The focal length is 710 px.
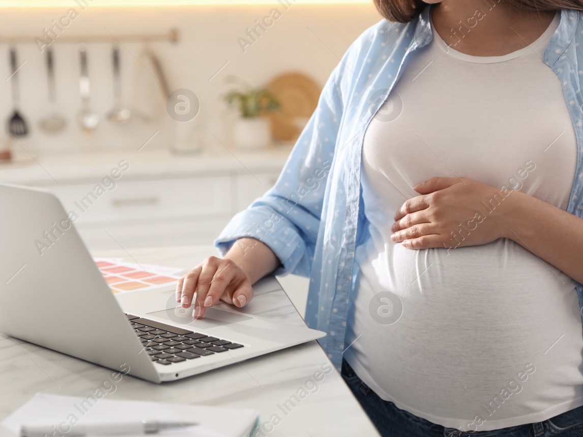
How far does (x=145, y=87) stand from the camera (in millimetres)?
2988

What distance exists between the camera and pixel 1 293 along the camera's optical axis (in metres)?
0.81

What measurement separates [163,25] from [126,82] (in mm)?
286

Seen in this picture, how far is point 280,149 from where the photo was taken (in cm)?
293

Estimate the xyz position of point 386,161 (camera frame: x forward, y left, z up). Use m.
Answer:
(1.06, -0.14, 0.08)

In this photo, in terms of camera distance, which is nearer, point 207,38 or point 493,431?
point 493,431

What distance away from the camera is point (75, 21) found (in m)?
2.89

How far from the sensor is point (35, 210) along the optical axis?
25.3 inches

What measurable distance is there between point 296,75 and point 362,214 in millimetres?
2134

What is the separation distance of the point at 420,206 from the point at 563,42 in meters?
0.33

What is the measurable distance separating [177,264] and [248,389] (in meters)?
0.51

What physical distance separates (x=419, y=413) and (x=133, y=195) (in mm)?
1798

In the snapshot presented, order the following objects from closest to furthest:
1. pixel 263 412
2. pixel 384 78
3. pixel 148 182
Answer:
pixel 263 412
pixel 384 78
pixel 148 182

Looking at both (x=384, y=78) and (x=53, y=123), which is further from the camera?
(x=53, y=123)

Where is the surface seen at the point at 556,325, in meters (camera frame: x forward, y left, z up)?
(0.95, -0.35, -0.14)

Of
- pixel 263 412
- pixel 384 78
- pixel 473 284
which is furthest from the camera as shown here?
pixel 384 78

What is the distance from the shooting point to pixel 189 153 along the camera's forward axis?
2807 millimetres

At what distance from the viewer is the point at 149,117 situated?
301 centimetres

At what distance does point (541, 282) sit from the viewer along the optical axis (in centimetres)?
95

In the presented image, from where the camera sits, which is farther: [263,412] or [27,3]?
[27,3]

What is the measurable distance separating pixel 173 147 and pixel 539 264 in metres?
2.12

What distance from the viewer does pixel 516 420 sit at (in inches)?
36.6

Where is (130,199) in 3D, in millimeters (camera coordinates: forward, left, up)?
(2574, 584, 69)
